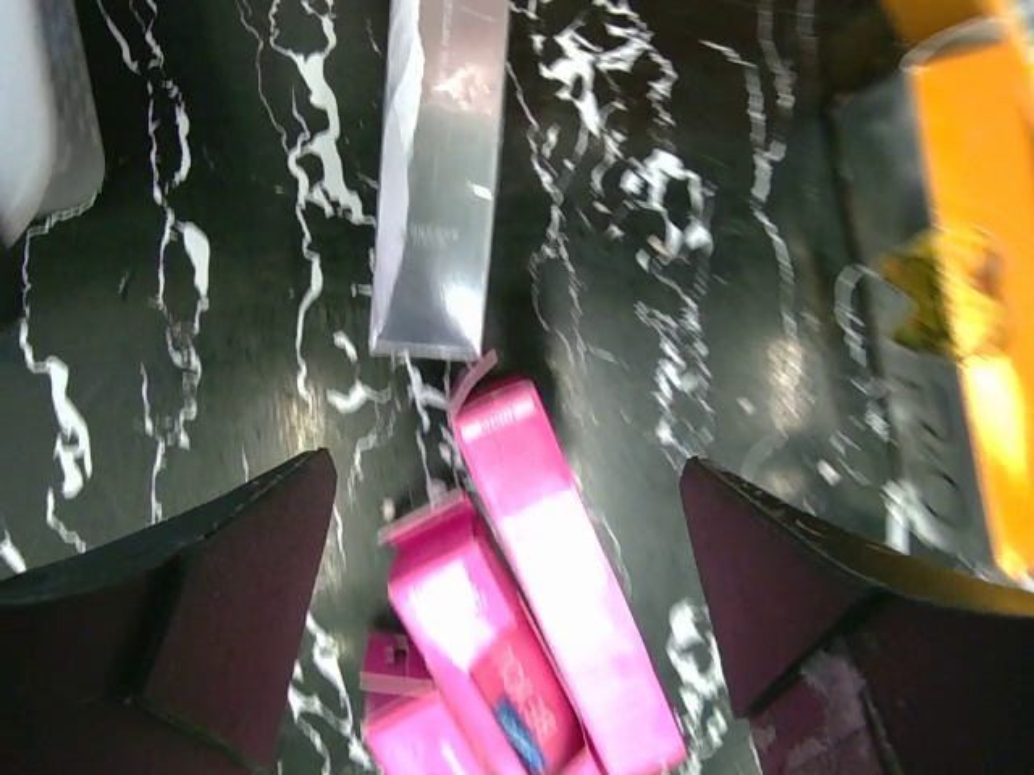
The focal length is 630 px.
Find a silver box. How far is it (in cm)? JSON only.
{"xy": [446, 44], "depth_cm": 19.3}
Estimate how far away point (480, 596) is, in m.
0.231
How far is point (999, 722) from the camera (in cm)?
5.7
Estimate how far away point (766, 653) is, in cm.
10.2
